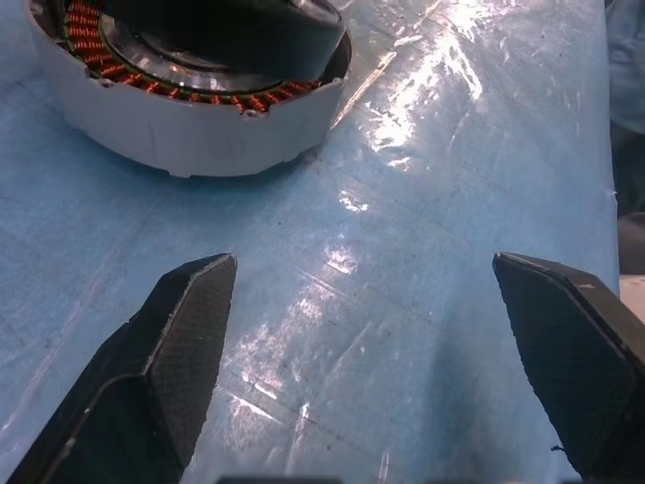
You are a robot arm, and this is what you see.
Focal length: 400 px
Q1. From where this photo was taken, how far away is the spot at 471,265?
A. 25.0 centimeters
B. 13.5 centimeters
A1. B. 13.5 centimeters

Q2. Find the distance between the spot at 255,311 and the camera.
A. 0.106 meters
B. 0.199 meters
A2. A. 0.106 meters

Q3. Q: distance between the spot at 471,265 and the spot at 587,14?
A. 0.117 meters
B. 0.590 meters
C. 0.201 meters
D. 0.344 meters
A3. D. 0.344 meters

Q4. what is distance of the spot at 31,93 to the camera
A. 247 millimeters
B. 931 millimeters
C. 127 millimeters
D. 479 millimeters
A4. C. 127 millimeters

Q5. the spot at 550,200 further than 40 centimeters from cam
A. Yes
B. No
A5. B. No

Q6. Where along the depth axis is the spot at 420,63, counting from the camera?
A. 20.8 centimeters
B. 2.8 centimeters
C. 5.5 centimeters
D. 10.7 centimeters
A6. A. 20.8 centimeters

